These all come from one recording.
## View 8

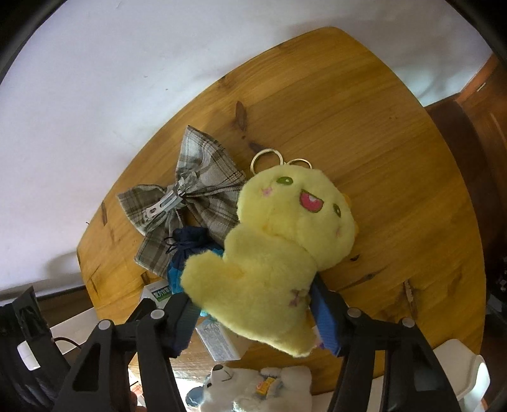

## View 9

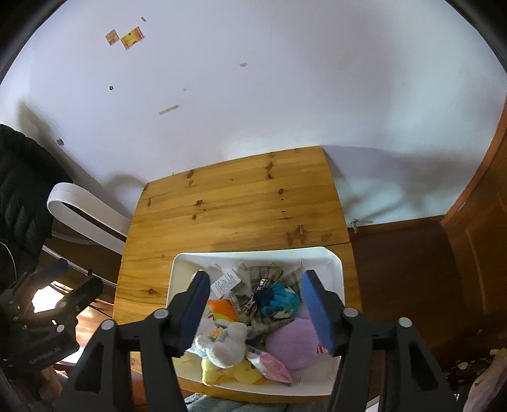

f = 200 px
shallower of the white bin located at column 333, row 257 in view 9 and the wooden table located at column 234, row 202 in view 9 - the white bin
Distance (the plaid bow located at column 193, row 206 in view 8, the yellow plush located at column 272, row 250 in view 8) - 11.5 cm
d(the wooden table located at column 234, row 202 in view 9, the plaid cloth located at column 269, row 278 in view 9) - 22.4 cm
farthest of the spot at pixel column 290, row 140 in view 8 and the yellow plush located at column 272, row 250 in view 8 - the spot at pixel column 290, row 140 in view 8
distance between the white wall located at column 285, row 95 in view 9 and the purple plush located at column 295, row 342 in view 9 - 52.4 cm
